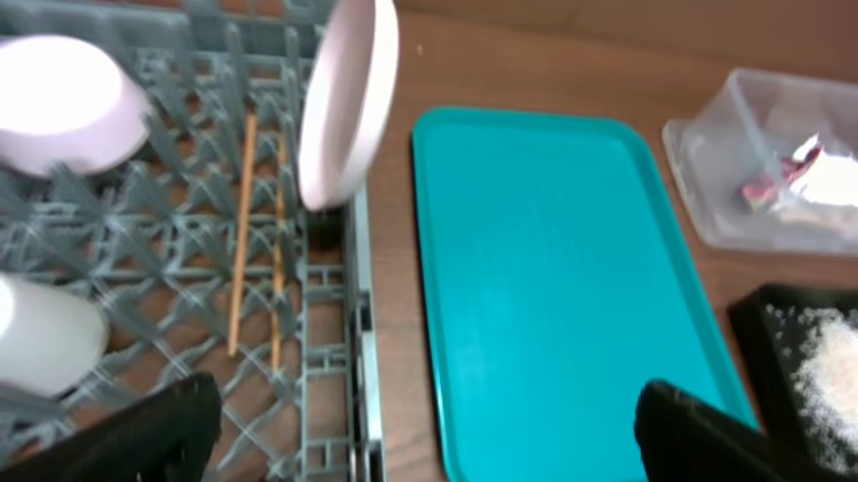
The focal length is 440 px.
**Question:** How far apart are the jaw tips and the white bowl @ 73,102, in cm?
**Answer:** Around 37.9cm, I'd say.

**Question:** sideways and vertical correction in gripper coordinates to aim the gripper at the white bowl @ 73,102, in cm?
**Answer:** You'd move 26.9cm left and 2.4cm up.

